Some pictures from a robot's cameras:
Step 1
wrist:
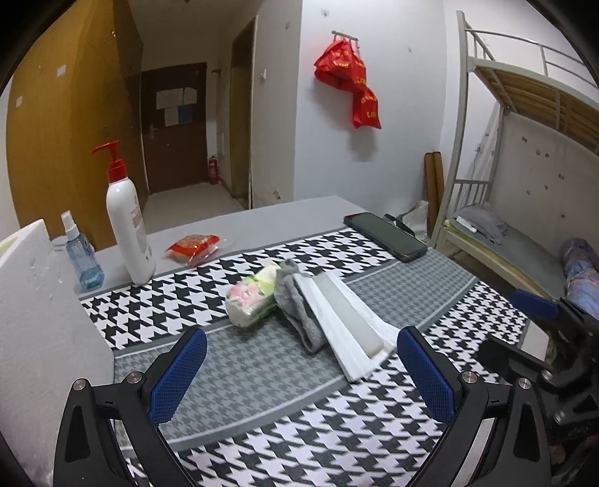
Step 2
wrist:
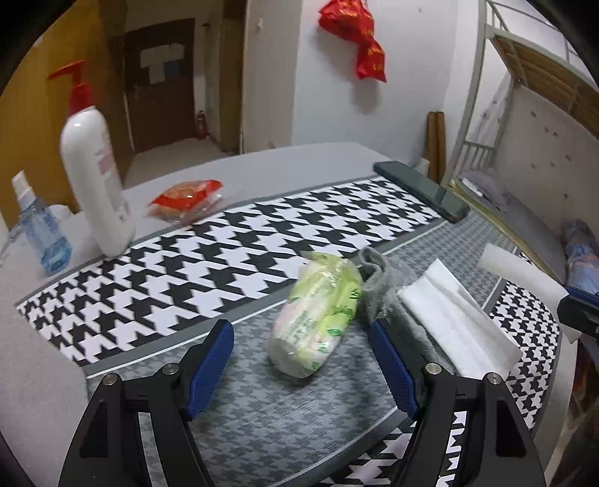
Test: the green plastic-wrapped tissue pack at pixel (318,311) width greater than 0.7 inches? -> Yes.
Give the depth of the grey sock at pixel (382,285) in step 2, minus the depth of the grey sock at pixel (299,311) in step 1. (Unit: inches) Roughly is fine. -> -3 inches.
